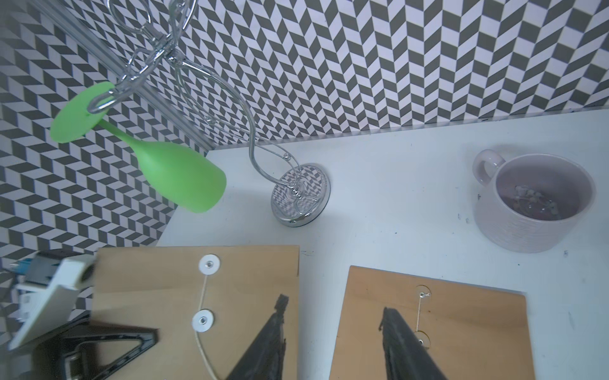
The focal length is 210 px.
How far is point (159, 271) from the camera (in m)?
0.253
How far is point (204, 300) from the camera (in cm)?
24.9
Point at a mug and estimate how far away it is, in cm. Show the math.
Position in the image: (527, 226)
Edges: (528, 253), (536, 153)
Size in the image = sqrt((536 - 528)^2 + (253 - 153)^2) = 100 px
True size ≈ 11.9 cm
Distance from the camera = focal length * true size / size in the image = 210 * 11.9 / 100 = 25.0 cm
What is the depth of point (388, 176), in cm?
42.7
